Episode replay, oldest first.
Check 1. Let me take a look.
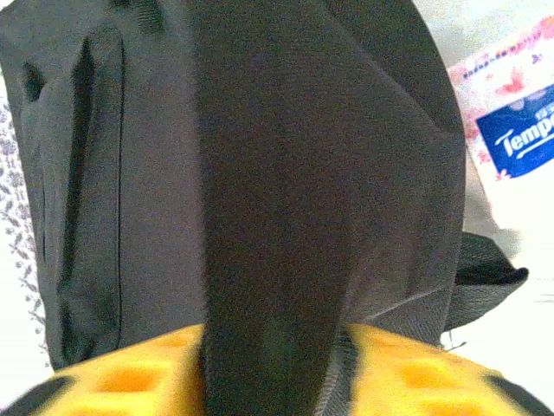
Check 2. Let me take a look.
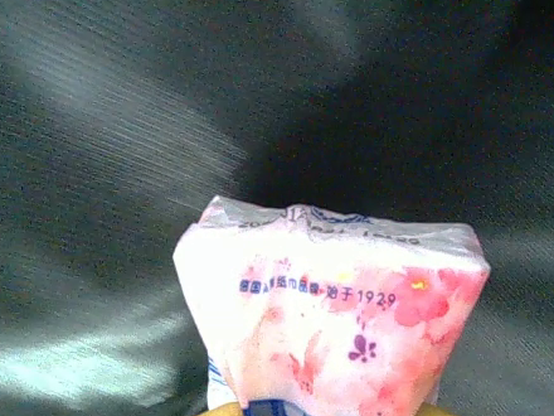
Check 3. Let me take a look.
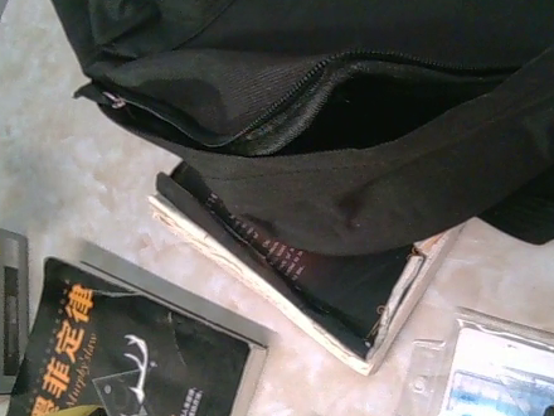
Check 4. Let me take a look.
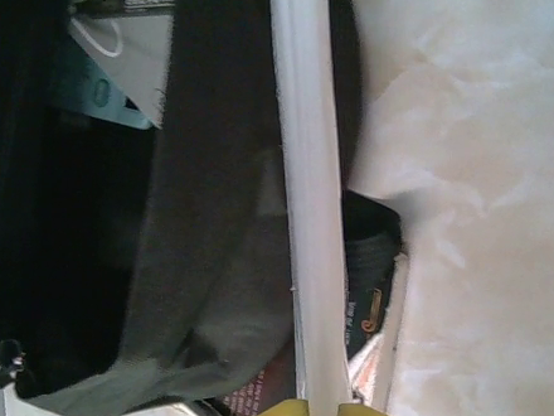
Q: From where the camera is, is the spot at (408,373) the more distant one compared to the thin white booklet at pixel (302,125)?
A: yes
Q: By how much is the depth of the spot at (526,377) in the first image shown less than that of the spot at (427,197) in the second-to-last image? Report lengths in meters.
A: 0.060
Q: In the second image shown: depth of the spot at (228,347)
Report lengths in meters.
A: 0.074
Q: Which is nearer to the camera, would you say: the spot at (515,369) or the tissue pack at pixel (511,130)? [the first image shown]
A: tissue pack at pixel (511,130)
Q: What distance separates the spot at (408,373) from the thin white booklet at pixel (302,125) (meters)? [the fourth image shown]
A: 0.182
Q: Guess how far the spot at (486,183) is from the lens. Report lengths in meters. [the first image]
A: 0.150
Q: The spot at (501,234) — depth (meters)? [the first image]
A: 0.173
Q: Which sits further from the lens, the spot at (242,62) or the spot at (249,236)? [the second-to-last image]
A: spot at (249,236)
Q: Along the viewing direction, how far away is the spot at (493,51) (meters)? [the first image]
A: 0.138
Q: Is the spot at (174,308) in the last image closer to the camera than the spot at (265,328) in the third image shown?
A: yes
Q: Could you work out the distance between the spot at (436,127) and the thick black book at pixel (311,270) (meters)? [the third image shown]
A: 0.144
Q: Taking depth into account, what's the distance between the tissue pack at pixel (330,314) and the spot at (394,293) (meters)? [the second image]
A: 0.010
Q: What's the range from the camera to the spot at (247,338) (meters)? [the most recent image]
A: 0.249
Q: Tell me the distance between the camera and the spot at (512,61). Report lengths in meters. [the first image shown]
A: 0.135
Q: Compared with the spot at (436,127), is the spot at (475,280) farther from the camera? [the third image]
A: yes
